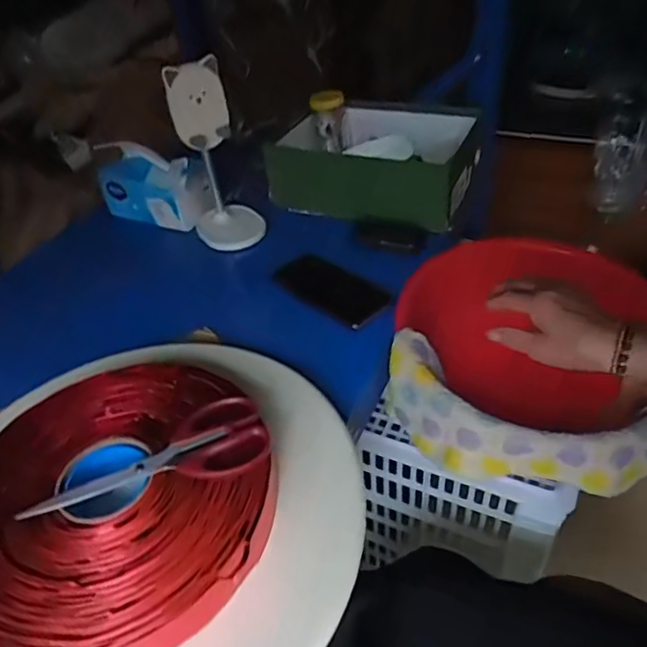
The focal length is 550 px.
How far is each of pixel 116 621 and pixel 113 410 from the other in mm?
196

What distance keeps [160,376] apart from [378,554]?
522mm

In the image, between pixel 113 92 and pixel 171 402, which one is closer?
pixel 171 402

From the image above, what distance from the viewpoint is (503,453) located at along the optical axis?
0.548m

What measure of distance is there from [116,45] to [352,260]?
42.35 inches

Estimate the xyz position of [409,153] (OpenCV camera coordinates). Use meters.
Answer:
(0.149, -0.295, 0.951)

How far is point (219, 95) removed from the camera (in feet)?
2.490

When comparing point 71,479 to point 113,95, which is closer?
point 71,479

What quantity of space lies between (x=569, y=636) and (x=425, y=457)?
22.6cm

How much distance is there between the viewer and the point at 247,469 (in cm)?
45.0

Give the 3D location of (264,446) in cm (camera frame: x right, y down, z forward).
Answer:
(-5.0, 10.5, 46.9)

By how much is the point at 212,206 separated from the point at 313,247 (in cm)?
18.1

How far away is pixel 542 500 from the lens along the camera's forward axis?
0.620m

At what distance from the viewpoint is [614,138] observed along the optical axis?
126.4 centimetres

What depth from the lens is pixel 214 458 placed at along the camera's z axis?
45.9 centimetres

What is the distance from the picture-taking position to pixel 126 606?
0.385 metres

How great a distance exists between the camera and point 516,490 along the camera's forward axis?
0.622 meters

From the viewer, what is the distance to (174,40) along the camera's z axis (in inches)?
46.14

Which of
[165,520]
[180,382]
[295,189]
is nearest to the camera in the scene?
[165,520]

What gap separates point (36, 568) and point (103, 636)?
80mm

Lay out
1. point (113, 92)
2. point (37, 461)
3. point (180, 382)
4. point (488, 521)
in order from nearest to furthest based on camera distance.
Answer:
point (37, 461)
point (180, 382)
point (488, 521)
point (113, 92)

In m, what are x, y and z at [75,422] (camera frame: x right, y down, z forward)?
(-0.230, 0.092, 0.511)

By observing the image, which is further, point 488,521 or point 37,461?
point 488,521
